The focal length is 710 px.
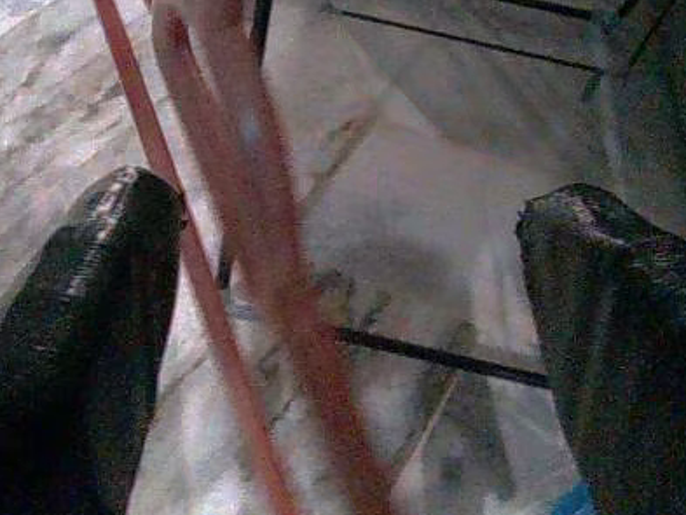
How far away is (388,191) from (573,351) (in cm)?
94.9

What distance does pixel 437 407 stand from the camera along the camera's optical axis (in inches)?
34.43

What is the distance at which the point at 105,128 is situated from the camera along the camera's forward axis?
102.2cm

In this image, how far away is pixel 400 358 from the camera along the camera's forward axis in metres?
0.897

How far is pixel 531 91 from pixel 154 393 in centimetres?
117.7

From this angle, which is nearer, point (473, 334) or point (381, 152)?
point (473, 334)

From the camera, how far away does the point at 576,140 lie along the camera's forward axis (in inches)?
44.68

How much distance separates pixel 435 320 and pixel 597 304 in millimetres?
861

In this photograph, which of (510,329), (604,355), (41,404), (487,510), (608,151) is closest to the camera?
(41,404)

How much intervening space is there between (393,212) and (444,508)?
0.393m

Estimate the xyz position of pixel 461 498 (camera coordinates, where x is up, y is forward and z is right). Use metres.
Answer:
(-0.266, 0.828, 0.130)

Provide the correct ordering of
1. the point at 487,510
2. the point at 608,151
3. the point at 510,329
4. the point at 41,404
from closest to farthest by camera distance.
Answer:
1. the point at 41,404
2. the point at 487,510
3. the point at 510,329
4. the point at 608,151

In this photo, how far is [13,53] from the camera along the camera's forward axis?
1.078m

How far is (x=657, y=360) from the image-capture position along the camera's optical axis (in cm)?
7.1

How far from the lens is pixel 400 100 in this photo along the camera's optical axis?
1.131 meters

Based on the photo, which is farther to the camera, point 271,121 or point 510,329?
point 510,329

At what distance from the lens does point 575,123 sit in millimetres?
1156

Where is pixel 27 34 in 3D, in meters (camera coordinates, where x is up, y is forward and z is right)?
(0.362, 1.104, -0.514)

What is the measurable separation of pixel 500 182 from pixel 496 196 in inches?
1.03

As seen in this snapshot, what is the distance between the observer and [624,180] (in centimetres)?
110.2

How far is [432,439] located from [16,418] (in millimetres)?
830

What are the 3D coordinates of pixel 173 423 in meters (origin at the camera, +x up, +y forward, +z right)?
(-0.187, 0.813, -0.192)
